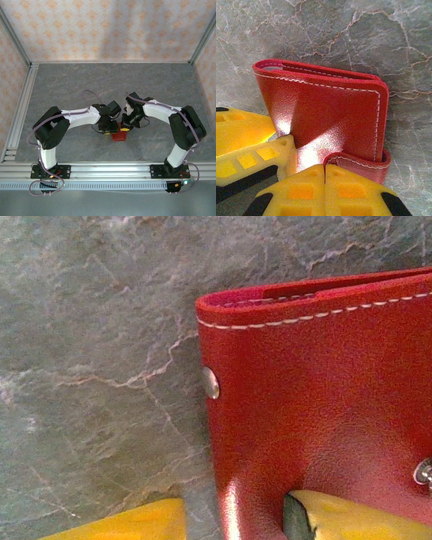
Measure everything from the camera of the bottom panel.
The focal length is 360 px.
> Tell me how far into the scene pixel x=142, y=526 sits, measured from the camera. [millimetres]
74 millimetres or so.
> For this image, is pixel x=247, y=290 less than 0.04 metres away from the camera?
no
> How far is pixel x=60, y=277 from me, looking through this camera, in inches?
I'd say 2.6 inches.
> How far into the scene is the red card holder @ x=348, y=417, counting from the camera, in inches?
Roughly 3.1 inches from the viewpoint.
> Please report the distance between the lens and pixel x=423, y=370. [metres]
It's 0.076 metres away.
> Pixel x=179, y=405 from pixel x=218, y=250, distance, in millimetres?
roughly 36 millimetres
